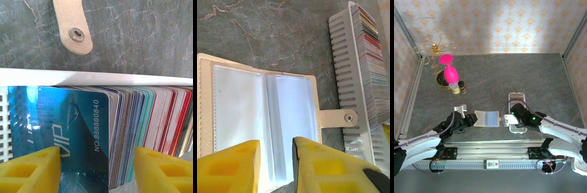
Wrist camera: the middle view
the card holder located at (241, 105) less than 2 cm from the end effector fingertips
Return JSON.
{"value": false}
